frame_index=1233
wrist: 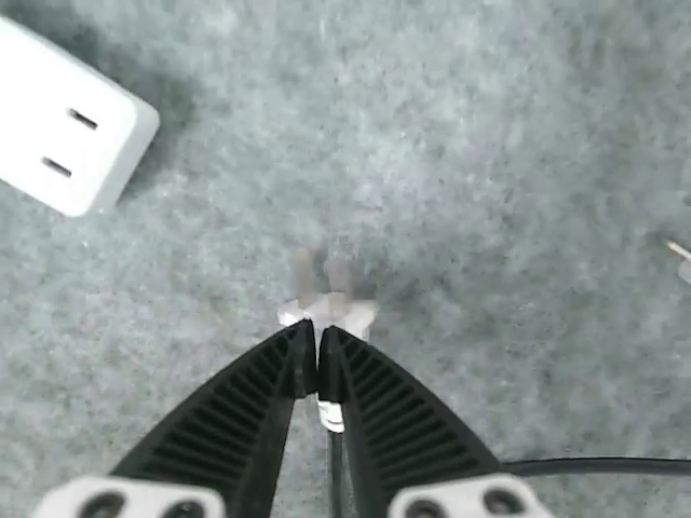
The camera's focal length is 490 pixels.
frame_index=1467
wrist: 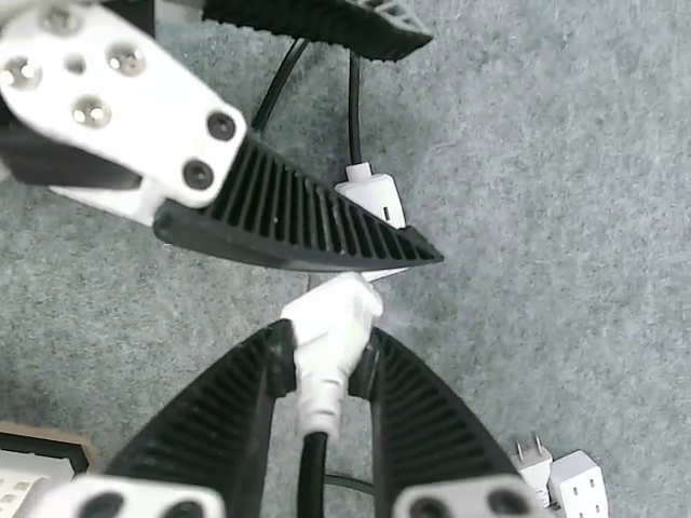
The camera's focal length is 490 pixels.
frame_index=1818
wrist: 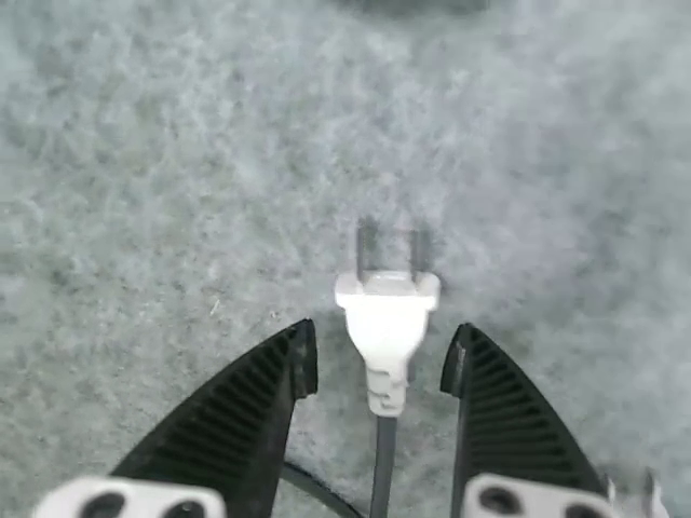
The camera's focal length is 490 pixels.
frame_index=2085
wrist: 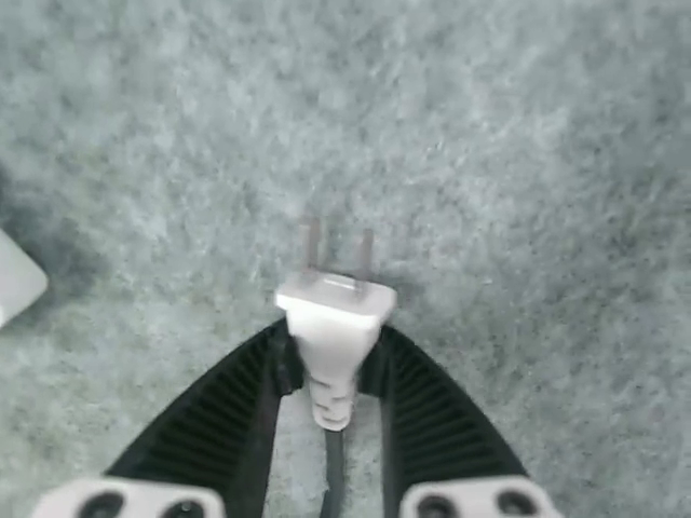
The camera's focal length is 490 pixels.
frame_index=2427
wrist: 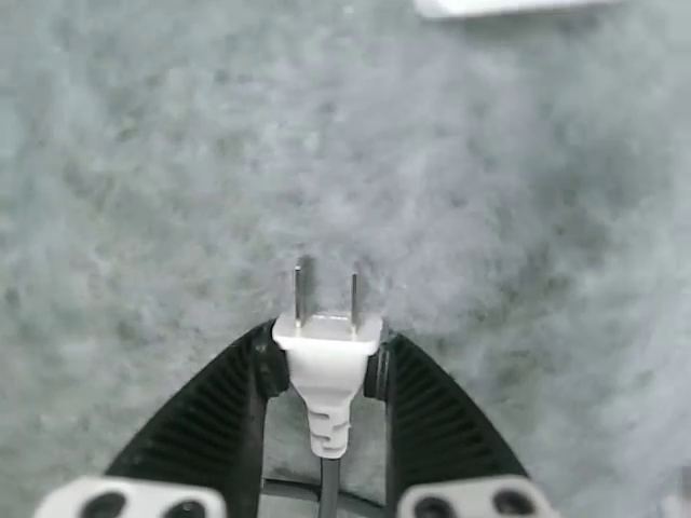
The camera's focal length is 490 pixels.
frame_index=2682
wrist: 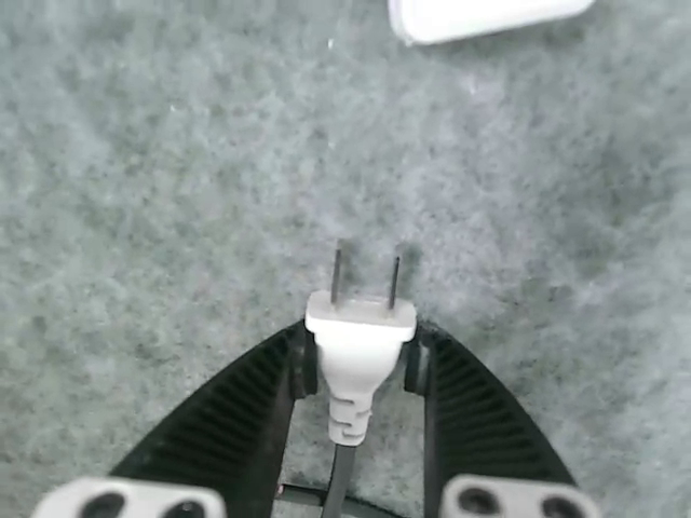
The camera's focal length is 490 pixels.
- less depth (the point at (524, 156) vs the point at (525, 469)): the point at (525, 469)
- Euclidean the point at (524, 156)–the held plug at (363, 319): 1.9 inches
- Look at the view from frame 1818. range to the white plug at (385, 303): 4.6 inches
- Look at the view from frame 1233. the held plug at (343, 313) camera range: 5.4 inches
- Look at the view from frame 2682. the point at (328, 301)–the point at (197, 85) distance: 2.1 inches
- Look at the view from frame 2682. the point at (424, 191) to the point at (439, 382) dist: 1.6 inches
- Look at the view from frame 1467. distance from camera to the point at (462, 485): 2.9 inches
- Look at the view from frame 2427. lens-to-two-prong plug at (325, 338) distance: 4.2 inches
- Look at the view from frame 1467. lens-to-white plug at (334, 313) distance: 4.7 inches
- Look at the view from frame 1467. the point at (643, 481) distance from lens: 12.9 inches
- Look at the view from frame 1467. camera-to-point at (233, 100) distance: 9.1 inches
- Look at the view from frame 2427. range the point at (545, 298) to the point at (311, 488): 3.3 inches
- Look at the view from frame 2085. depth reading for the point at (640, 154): 4.2 inches
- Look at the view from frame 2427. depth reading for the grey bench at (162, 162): 4.0 inches
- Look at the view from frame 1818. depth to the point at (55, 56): 4.1 inches
